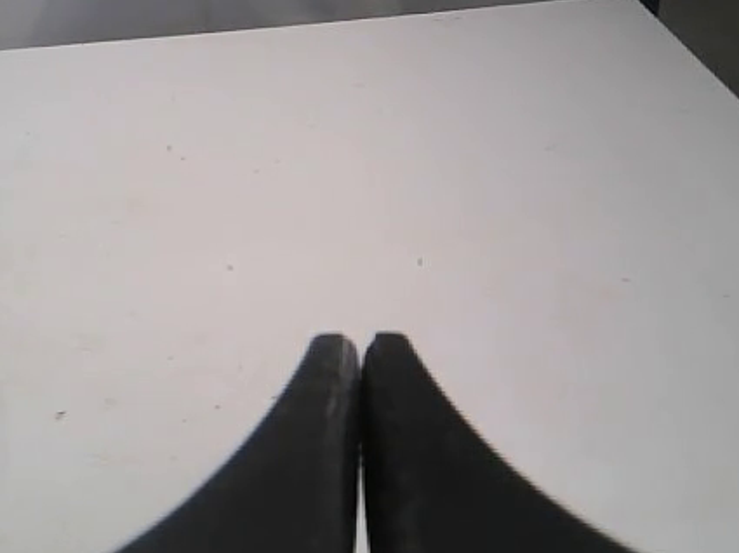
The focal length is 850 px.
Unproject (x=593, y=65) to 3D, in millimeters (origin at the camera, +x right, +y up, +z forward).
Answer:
(155, 147, 591)

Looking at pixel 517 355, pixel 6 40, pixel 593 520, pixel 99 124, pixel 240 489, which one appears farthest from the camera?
pixel 6 40

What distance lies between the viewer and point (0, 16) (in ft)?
2.659

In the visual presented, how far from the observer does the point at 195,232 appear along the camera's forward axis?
1.488ft

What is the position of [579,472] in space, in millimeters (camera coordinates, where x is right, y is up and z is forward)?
(77, -72, 327)

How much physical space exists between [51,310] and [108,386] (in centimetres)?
6.5

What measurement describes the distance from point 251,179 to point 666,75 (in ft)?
0.956

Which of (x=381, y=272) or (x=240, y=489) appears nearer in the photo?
(x=240, y=489)

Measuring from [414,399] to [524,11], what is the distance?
2.041 ft

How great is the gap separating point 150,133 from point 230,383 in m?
0.235

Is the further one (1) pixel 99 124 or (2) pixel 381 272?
(1) pixel 99 124

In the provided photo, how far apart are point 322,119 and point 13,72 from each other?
9.73 inches

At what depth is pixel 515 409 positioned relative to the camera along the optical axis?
35.1 cm

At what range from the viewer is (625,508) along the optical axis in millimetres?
314

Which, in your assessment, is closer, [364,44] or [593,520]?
[593,520]

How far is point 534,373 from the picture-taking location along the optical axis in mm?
366

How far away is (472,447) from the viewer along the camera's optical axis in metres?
0.090

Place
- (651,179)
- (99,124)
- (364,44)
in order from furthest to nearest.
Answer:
(364,44) → (99,124) → (651,179)

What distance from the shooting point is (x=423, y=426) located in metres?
0.095

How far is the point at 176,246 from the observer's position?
44.5 centimetres

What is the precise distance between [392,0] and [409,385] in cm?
79.1

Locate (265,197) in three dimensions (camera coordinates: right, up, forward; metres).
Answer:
(-0.059, 0.044, 0.476)

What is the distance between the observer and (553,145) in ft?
1.672
